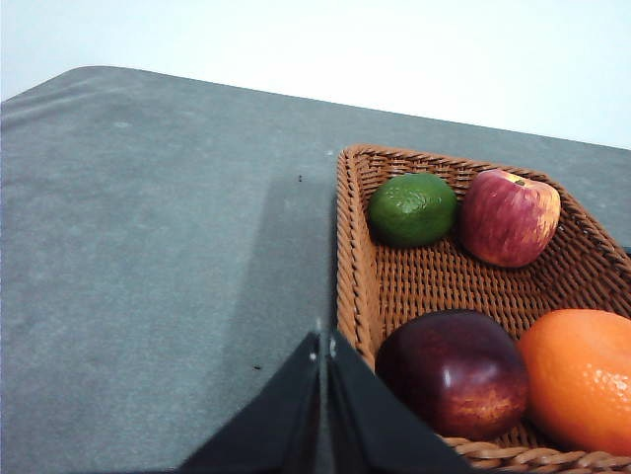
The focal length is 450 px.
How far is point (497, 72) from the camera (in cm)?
68.0
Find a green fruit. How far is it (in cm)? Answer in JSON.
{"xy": [412, 209], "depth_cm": 33.3}
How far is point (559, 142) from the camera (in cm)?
71.4
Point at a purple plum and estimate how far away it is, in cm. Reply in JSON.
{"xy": [454, 373], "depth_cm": 19.0}
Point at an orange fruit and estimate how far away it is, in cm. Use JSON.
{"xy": [583, 380], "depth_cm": 20.2}
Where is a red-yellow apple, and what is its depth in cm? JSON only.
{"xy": [508, 216], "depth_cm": 32.7}
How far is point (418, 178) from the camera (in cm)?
35.1
